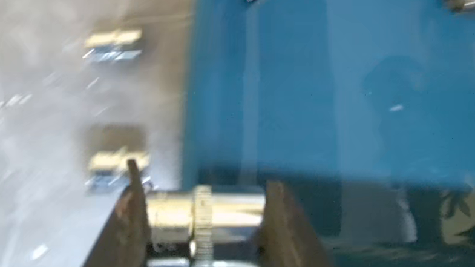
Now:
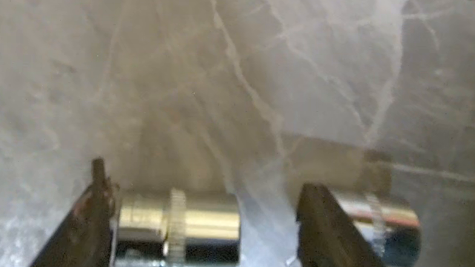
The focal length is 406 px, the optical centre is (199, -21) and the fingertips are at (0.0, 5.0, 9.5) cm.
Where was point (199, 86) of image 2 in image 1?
[26, 5]
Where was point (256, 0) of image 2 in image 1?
out of view
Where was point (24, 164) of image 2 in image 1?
out of view
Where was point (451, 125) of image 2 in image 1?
out of view
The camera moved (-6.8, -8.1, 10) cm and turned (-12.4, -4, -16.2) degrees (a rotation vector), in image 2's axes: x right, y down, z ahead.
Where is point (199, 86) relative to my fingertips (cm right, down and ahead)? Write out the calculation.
In image 1: (26, 5)
Lens distortion: small
Corrected for the turn = (26, 5) rotated by (12.4, 4, 16.2) degrees = (67, -127)
Disparity in y = -127 − 86 = -213 px
Pixels from centre = -127 − (-21) = -106 px
Depth = (focal length × move down − pixels from centre × move ahead) ÷ disparity = (406 × (-8.1) − (-106) × 10) ÷ (-213) = (-3288.6 − (-1060)) ÷ (-213) = -2228.6 ÷ (-213) = 10.5 cm
Right of the camera ≈ 0.0 cm
Down from the camera ≈ 2.6 cm
From the fingertips = (right, down, depth) − fingertips = (0.0, 2.6, 10.5) − (0.0, 5.0, 9.5) = (0.0, -2.4, 1.0) cm
Would the fingertips close on that exact spot? no
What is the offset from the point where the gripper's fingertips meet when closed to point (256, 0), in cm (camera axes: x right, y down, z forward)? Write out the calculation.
In image 1: out of view, so can't triangulate
Depth by eye ≈ 10.9 cm
Right of the camera = (x − centre x) × depth ÷ focal length = (256 − 199) × 10.9 ÷ 406 = 1.5 cm
Down from the camera = (y − centre y) × depth ÷ focal length = (0 − (-21)) × 10.9 ÷ 406 = 0.6 cm
From the fingertips = (right, down, depth) − fingertips = (1.5, 0.6, 10.9) − (0.0, 5.0, 9.5) = (1.5, -4.4, 1.4) cm
Would the fingertips close on that exact spot? no
